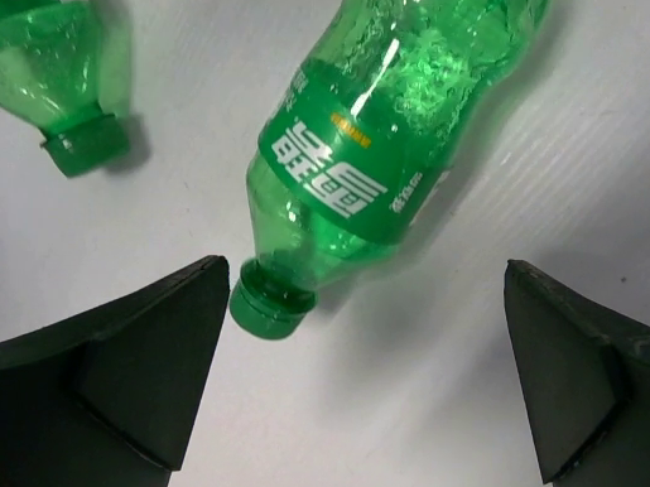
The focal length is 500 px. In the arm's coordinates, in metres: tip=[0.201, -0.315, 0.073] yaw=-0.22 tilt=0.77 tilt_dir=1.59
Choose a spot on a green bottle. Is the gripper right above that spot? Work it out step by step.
Green bottle: pixel (446, 5)
Spot straight below the gripper: (375, 258)
Gap right in the picture ≈ 0.023 m
Gap up in the picture ≈ 0.076 m
Picture right, in the arm's axes = (cos(yaw), sin(yaw)) = (cos(-0.22), sin(-0.22)) = (0.976, -0.218)
Picture up, in the arm's axes = (-sin(yaw), cos(yaw)) = (0.218, 0.976)
Move = gap right × picture right + gap up × picture up = 0.023 × (0.976, -0.218) + 0.076 × (0.218, 0.976) = (0.039, 0.069) m
Target = tip + move = (0.201, -0.315) + (0.039, 0.069) = (0.240, -0.246) m
Distance to move = √(0.039² + 0.069²) = 0.079 m
Lined up (within 0.02 m)? 0.079 ≥ 0.02, so no
